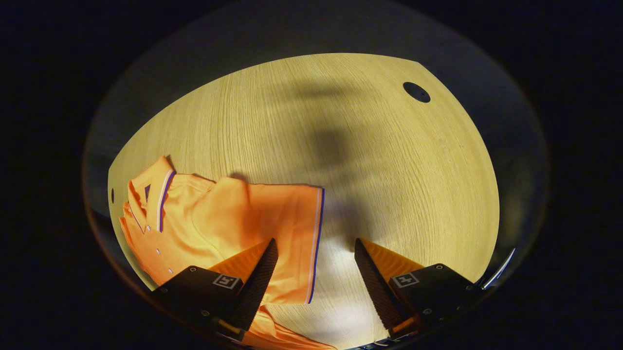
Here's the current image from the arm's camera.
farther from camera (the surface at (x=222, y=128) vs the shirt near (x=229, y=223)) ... surface at (x=222, y=128)
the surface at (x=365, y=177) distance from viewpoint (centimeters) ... 14.6
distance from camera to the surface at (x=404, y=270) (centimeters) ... 7.4
